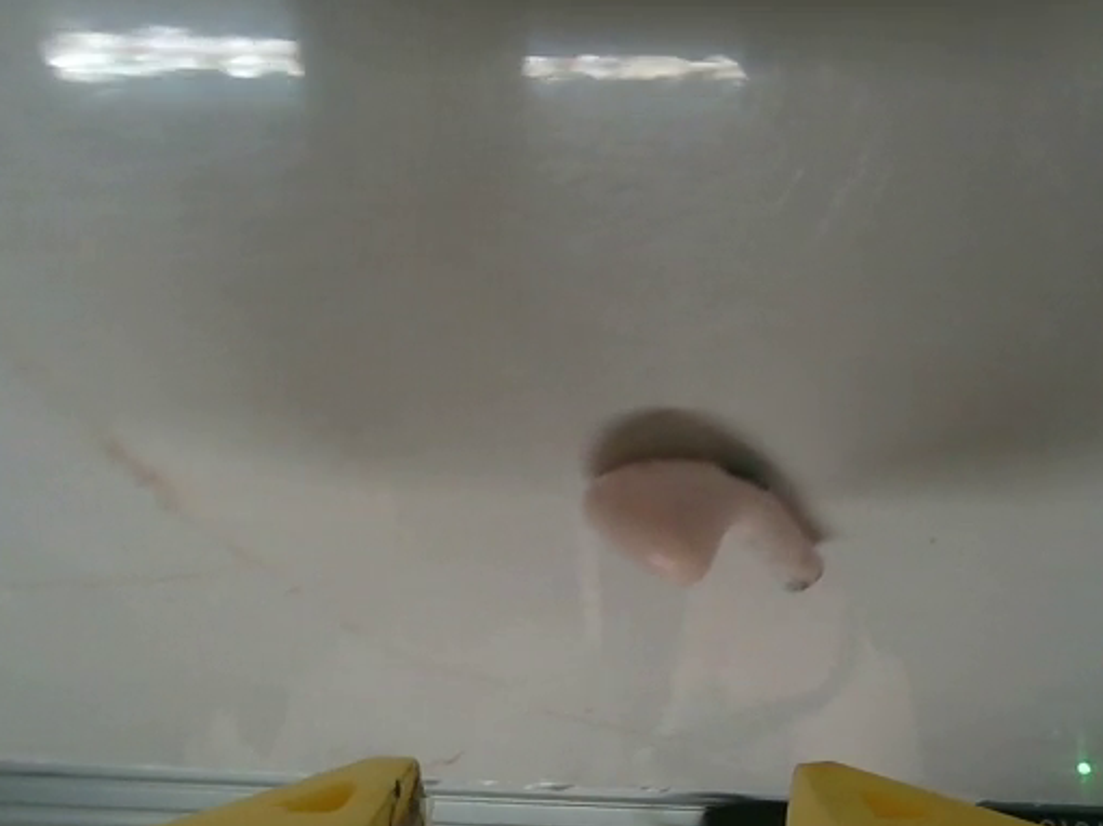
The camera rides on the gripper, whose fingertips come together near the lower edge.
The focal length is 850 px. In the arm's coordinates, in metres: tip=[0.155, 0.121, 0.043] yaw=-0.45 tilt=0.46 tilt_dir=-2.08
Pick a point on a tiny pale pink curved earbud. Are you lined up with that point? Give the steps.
Tiny pale pink curved earbud: pixel (669, 511)
Where the gripper would land: (614, 549)
Offset right in the picture ≈ 0.005 m
Offset up in the picture ≈ 0.021 m
Picture right, in the arm's axes = (cos(yaw), sin(yaw)) = (cos(-0.45), sin(-0.45)) = (0.900, -0.435)
Picture up, in the arm's axes = (-sin(yaw), cos(yaw)) = (0.435, 0.900)
Move = offset right × picture right + offset up × picture up = 0.005 × (0.900, -0.435) + 0.021 × (0.435, 0.900) = (0.014, 0.017) m
Goal = tip + move = (0.155, 0.121) + (0.014, 0.017) = (0.169, 0.138) m
Distance to move = √(0.014² + 0.017²) = 0.022 m
Lined up (within 0.02 m)? 0.022 ≥ 0.02, so no
